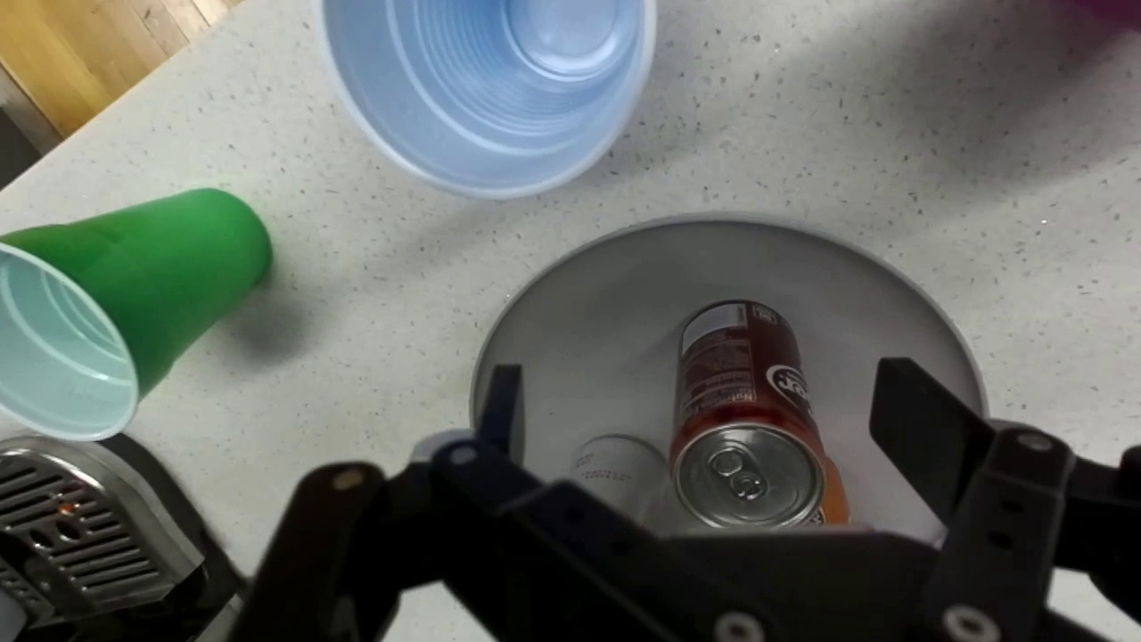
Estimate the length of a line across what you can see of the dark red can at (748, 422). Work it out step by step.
Real span ≈ 5.6 cm
Endpoints: (669, 449), (809, 403)
Span in the image = √((809 − 669)² + (449 − 403)²) = 147 px
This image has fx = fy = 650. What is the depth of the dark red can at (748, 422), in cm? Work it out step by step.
Distance from the camera = focal length × real span ÷ span in the image = 650 × 5.6 ÷ 147 = 24.8 cm
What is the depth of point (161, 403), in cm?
43.2
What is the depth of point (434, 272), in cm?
34.5
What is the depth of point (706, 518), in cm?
25.0
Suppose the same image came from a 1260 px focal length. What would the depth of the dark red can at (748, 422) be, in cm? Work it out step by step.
Distance from the camera = focal length × real span ÷ span in the image = 1260 × 5.6 ÷ 147 = 48.0 cm
